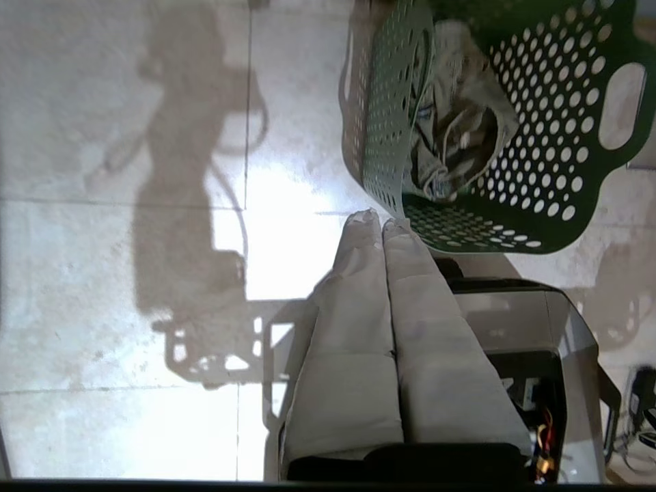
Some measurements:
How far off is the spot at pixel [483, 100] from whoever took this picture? roughly 75.0 centimetres
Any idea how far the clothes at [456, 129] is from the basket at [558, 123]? roughly 16.9 centimetres
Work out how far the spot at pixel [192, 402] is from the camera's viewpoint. roughly 86.3 centimetres
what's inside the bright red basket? the basket is actually green, and there's some crumpled fabric in it.
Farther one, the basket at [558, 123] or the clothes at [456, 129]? the clothes
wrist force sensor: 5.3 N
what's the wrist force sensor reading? the wrist force sensor reads 5.3 N.
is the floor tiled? yes, it is
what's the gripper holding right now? nothing, it looks empty
